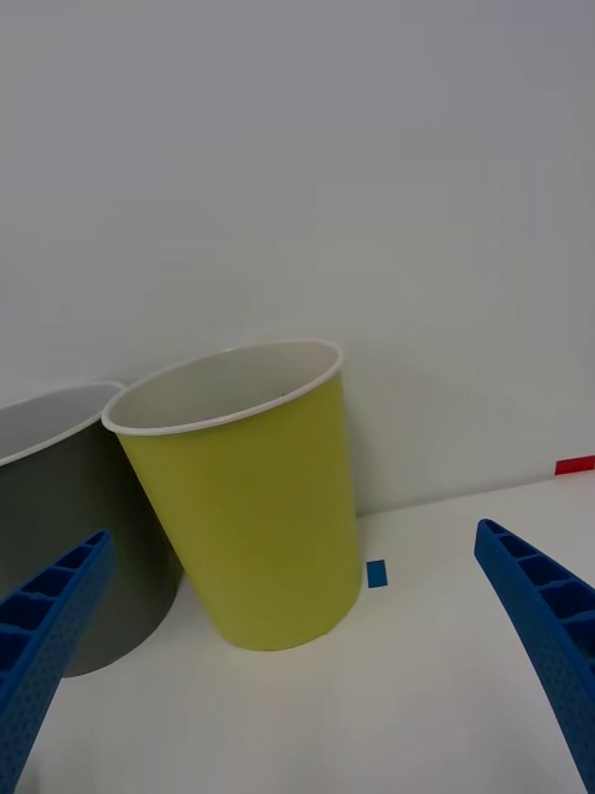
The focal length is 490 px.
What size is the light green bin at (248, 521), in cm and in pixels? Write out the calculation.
True size ≈ 28.0 cm
Edge pixels: (218, 352), (245, 648)
Apparent size = √((245 − 218)² + (648 − 352)²) = 297 px
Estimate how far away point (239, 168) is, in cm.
44.6
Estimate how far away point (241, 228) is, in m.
0.466
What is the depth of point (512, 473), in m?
0.554
